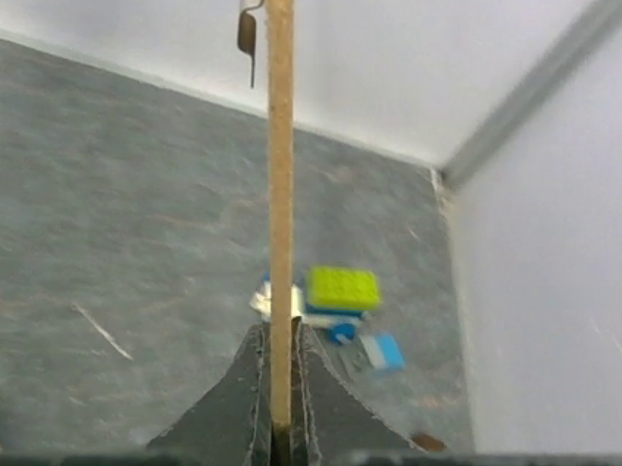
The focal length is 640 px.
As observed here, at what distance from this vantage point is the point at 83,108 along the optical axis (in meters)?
0.665

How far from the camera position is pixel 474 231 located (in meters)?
0.788

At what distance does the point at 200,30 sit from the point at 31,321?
0.365 m

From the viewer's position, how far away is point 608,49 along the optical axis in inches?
26.04

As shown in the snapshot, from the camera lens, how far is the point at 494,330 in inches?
27.68

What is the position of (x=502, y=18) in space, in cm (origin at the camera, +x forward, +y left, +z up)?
(68.9, -20.2, 22.6)

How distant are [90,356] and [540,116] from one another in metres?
0.547

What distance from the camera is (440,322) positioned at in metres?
0.697

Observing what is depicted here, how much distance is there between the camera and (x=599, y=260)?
0.594m

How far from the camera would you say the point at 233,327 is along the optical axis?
0.592 metres

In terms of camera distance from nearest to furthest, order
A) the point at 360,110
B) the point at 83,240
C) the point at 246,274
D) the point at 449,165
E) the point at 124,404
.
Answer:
1. the point at 124,404
2. the point at 83,240
3. the point at 246,274
4. the point at 360,110
5. the point at 449,165

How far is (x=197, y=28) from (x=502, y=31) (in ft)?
1.081

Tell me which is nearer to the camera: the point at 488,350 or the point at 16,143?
the point at 16,143

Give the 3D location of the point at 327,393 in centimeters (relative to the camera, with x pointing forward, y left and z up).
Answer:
(9.8, -0.2, -2.5)

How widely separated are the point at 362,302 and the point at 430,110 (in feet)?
1.021

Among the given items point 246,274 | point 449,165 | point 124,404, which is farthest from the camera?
point 449,165

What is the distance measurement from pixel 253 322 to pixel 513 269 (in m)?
0.299

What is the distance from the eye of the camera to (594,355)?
568 mm

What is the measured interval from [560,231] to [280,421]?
621mm

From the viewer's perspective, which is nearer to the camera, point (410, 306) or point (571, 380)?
point (571, 380)

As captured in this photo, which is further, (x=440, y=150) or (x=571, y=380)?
(x=440, y=150)

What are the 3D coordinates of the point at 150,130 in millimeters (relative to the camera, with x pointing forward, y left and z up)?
(684, 173, 110)

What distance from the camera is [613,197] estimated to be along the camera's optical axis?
601 mm
